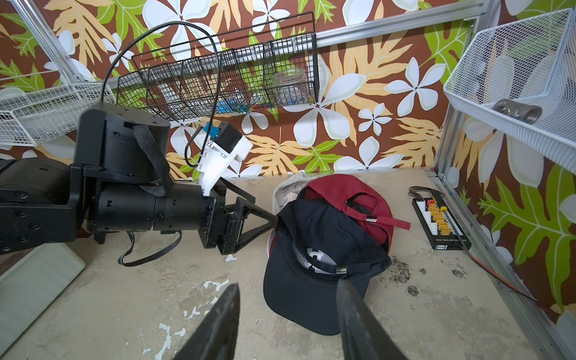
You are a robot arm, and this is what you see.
1. In the left-right direction, how far is the red cap @ (345, 191) from the fingers?
0.122 m right
2. Determine the axial distance between the fingertips and the red cap @ (345, 191).
0.315 m
